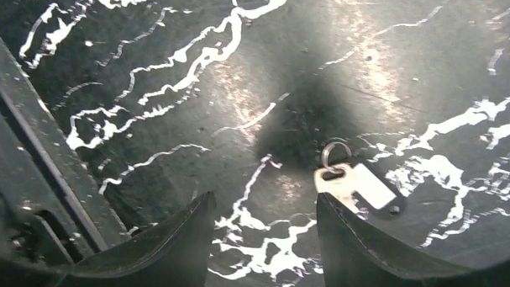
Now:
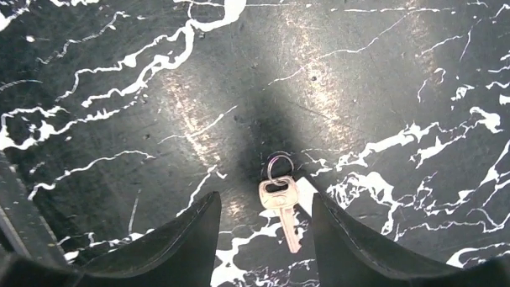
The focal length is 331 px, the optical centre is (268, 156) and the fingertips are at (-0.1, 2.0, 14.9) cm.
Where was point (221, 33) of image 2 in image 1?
[268, 19]
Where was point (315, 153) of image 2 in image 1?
[373, 138]
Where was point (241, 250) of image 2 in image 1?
[300, 238]
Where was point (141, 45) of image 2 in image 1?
[190, 39]
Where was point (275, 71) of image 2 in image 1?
[326, 53]
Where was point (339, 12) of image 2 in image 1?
out of view
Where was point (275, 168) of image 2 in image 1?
[331, 156]
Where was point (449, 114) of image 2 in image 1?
out of view
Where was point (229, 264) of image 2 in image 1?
[288, 252]
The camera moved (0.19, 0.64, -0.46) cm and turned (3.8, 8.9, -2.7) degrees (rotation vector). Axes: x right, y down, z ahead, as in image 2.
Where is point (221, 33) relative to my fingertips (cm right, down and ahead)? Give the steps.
Same point in image 1: (268, 19)
Lens distortion: small
With the camera's turn undone = (268, 19) rotated by (-3.8, -8.9, 2.7) degrees = (223, 42)
Disparity in y = 42 − 33 = 9 px, too small to triangulate
Depth by eye ≈ 19.0 cm
Right of the camera = (x − centre x) × depth / focal length = (221 − 268) × 19.0 / 331 = -2.7 cm
Down from the camera = (y − centre y) × depth / focal length = (33 − 156) × 19.0 / 331 = -7.1 cm
Offset = (right, down, depth) − fingertips = (-2.7, -7.1, 19.0) − (-0.1, 2.0, 14.9) = (-2.6, -9.1, 4.1) cm
Between the fingers? no
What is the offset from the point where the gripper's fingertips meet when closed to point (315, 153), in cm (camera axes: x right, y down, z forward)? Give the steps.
Same point in image 1: (373, 138)
Lens distortion: small
With the camera's turn undone = (373, 138) rotated by (-3.8, -8.9, 2.7) degrees = (319, 164)
Disparity in y = 164 − 153 = 11 px
Pixels from centre = 164 − 156 = 8 px
Depth = (focal length × move down − pixels from centre × move ahead) / disparity = (331 × 0.64 − 8 × (-0.46)) / 11 = (211.84 − (-3.68)) / 11 = 215.52 / 11 = 19.6 cm
Right of the camera = (x − centre x) × depth / focal length = (315 − 268) × 19.6 / 331 = 2.8 cm
Down from the camera = (y − centre y) × depth / focal length = (153 − 156) × 19.6 / 331 = -0.2 cm
Offset = (right, down, depth) − fingertips = (2.8, -0.2, 19.6) − (-0.1, 2.0, 14.9) = (2.9, -2.2, 4.7) cm
Between the fingers? no
